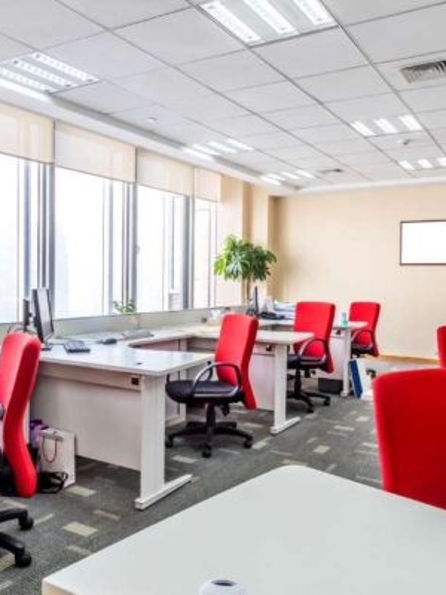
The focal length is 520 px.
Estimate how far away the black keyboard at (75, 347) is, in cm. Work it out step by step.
Opposite edges: (63, 347), (89, 347)
Physical size ≈ 18.2 cm
Apparent size = 89 - 63 = 26 px
Depth = focal length * physical size / apparent size = 520 * 18.2 / 26 = 364.0 cm
